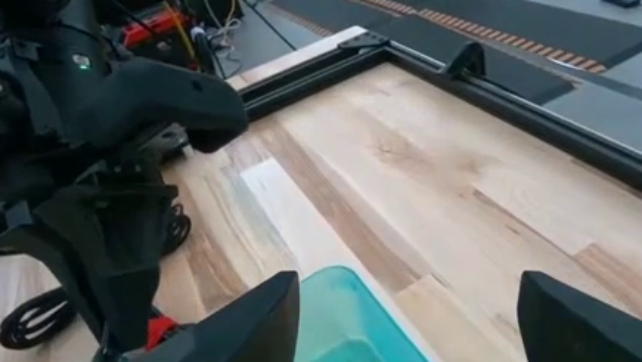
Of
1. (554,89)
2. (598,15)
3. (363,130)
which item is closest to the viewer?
(363,130)

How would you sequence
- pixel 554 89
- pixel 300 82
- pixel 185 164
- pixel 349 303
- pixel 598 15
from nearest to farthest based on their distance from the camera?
pixel 349 303 → pixel 185 164 → pixel 300 82 → pixel 554 89 → pixel 598 15

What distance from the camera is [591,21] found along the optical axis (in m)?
2.551

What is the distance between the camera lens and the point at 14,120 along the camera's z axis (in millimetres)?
214

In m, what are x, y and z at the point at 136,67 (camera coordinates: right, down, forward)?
(-0.071, -0.043, 0.193)

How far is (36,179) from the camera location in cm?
22.5

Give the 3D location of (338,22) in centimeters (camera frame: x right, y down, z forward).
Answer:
(13.7, -113.1, 349.3)

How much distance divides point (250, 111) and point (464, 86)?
0.286 m

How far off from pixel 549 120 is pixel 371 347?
0.991ft

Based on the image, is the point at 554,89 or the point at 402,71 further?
the point at 554,89

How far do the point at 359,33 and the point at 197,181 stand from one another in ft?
1.276

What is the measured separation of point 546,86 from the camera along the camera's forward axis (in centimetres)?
213.5

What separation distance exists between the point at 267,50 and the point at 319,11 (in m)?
0.684

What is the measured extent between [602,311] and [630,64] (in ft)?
8.280

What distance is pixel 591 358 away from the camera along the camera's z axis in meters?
0.071

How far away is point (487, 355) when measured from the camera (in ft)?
0.992

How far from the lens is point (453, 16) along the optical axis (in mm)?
3067

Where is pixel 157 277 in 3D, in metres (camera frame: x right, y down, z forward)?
(-0.082, 0.049, 0.245)

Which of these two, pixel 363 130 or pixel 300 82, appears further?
pixel 300 82

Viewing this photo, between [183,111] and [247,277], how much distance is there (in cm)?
25.6

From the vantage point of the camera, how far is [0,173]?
0.740 ft

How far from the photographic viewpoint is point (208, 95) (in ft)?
0.685

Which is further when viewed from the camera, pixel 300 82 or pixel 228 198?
pixel 300 82
